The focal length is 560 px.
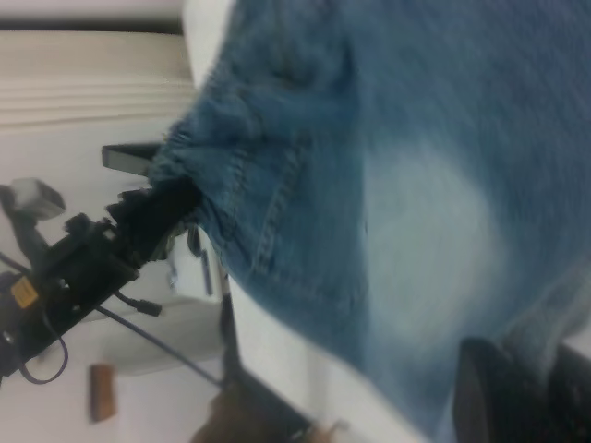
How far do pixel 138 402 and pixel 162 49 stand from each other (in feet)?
6.27

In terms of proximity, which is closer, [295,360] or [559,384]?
[559,384]

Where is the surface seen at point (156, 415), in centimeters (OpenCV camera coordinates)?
(-60.0, 84.8, 252.7)

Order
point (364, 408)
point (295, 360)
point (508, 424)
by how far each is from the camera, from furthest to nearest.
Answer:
1. point (295, 360)
2. point (364, 408)
3. point (508, 424)

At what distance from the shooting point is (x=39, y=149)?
1.09m

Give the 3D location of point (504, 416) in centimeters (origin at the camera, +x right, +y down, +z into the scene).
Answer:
(3.4, 3.1, 9.1)

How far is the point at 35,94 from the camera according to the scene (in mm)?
1056

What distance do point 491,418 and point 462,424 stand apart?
2.9 centimetres

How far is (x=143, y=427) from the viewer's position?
8.082ft

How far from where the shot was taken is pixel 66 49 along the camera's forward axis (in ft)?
3.44

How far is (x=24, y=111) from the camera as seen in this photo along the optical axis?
1059 mm

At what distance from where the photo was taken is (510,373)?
0.11 meters

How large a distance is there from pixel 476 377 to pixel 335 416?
0.49m

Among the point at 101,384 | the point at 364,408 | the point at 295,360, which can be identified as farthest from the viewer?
the point at 101,384

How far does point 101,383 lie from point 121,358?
0.568 ft

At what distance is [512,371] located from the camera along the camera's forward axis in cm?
10.7

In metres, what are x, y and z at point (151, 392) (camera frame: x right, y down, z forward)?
(-0.645, 0.774, 2.625)

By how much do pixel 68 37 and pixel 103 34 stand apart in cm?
6.2

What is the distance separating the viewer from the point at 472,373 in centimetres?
10.9

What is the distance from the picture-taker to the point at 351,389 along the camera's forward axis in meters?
0.53

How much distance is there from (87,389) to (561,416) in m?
2.73

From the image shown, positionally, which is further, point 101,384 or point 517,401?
point 101,384

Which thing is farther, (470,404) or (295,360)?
(295,360)
